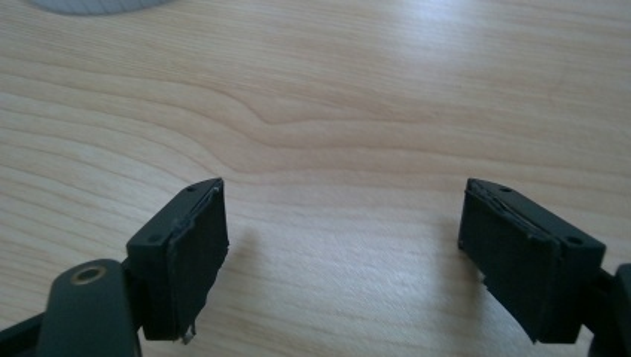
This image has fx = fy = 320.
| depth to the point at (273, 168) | 4.9 in |
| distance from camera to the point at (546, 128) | 5.0 in |
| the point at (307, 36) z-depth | 6.3 in |
